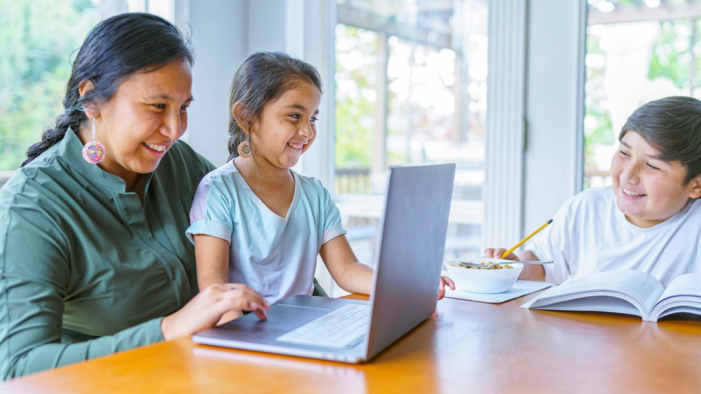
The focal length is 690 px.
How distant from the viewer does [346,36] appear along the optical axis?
3.00m

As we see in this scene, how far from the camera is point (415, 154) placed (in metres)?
2.87

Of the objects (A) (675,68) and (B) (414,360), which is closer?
(B) (414,360)

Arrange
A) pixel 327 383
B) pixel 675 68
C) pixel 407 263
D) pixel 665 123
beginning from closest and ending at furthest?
pixel 327 383 → pixel 407 263 → pixel 665 123 → pixel 675 68

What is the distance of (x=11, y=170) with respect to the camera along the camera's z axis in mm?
2570

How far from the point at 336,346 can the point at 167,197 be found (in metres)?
0.70

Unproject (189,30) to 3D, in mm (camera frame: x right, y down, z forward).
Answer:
(-601, -619, 2562)

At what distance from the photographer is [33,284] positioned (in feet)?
3.54

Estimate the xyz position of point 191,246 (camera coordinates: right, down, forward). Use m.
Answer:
(-0.34, 0.11, 1.49)

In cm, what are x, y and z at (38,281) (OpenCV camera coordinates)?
(-50, 13, 109)

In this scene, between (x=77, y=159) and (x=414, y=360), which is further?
(x=77, y=159)

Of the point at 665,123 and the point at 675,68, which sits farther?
the point at 675,68

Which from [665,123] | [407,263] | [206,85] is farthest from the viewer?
[206,85]

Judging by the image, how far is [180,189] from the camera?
5.12 ft

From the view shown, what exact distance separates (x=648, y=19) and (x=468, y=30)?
62 cm

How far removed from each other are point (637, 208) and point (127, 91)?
121 centimetres

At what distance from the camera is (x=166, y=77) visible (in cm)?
130

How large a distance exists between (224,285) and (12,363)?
333 millimetres

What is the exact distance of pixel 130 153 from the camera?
1.32 metres

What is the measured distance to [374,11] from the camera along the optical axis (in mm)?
2928

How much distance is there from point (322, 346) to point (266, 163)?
674mm

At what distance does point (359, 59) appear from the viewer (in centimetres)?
297

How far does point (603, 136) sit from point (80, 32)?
6.48 ft
